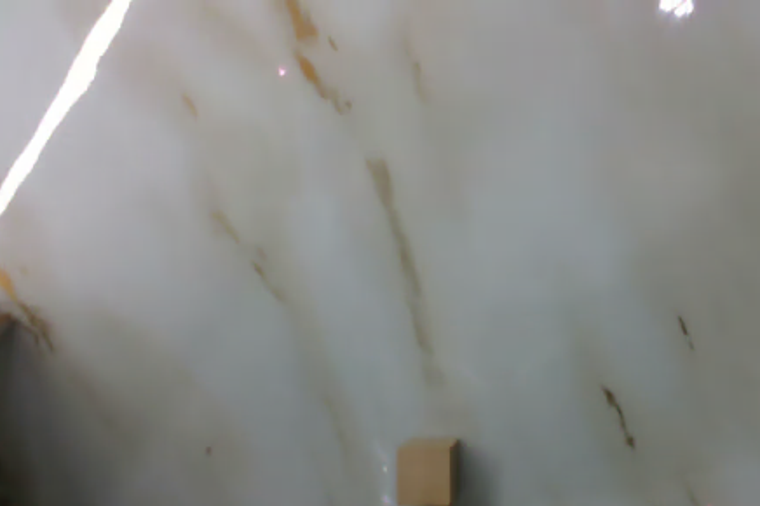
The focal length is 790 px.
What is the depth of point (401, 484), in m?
0.26
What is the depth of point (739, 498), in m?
0.26
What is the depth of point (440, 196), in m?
0.28
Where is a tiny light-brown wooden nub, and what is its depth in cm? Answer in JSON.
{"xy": [426, 456], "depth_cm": 26.2}
